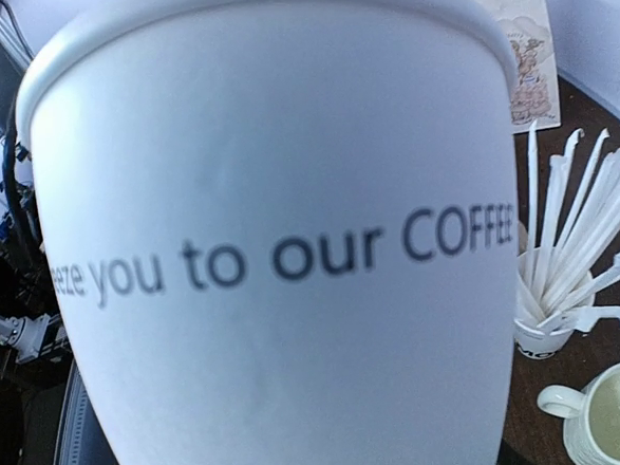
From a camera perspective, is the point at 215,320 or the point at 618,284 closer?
the point at 215,320

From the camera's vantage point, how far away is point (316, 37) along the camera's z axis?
0.042 m

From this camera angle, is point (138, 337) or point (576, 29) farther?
point (576, 29)

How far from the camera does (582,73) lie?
0.519 metres

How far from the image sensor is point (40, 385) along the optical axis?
2.499 ft

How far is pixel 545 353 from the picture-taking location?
0.978ft

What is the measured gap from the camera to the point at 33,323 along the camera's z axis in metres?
0.841

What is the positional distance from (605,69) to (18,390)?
165.3 centimetres

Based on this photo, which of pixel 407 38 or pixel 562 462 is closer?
pixel 407 38

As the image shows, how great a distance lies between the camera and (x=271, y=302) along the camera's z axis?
1.67 inches

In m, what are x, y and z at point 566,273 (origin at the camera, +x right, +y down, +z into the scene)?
(0.228, 0.036, 0.261)

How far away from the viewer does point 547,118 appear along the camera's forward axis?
48.8 cm

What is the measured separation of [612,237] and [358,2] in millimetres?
292

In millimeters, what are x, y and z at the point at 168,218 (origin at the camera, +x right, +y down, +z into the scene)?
(-18, -2, 42)

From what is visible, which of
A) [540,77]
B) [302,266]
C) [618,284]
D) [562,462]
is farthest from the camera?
[540,77]

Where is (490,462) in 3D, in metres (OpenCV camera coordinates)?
(0.037, 0.047, 0.057)

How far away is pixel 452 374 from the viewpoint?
49 millimetres

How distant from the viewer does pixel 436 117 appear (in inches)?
1.83

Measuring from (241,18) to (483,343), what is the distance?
0.060 m

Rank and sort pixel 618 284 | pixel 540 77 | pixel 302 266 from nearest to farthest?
pixel 302 266, pixel 618 284, pixel 540 77

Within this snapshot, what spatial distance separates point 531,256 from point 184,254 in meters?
0.329

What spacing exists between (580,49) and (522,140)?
0.837 ft

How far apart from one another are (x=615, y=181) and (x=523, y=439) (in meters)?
0.262
